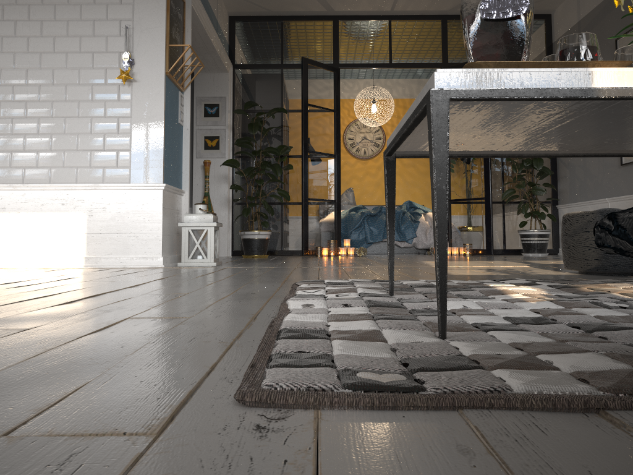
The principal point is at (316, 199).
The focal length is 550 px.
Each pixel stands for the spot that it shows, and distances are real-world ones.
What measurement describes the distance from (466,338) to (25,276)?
2.70 meters

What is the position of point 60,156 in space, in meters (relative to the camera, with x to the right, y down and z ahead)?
(-1.83, -0.31, 3.91)

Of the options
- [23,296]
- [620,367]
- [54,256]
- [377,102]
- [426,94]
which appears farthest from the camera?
[377,102]

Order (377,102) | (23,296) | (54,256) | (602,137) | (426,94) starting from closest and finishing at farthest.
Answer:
1. (426,94)
2. (602,137)
3. (23,296)
4. (54,256)
5. (377,102)

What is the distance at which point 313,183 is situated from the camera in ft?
20.9

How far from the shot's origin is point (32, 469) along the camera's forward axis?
0.46 m

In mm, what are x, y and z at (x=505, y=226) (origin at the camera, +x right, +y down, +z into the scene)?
(2302, 324, 6665)

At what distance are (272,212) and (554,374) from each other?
5.62 meters

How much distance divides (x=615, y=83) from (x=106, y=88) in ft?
12.0

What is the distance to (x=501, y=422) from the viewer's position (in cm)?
57

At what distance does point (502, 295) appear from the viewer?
1.66 meters

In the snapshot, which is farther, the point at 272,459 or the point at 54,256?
the point at 54,256

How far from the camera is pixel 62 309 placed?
154cm

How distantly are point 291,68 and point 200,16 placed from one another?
6.27ft

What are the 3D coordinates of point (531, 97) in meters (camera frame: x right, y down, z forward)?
(0.39, -0.19, 1.00)

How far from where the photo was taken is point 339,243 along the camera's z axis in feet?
21.8

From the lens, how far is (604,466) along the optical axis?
47cm

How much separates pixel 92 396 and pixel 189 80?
413cm

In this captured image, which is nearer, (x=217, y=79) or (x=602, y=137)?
(x=602, y=137)

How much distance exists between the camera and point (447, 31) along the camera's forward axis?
6.84 metres

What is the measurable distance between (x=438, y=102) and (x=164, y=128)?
3239 mm

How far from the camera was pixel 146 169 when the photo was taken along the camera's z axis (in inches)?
154

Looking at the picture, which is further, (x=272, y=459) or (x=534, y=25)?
(x=534, y=25)
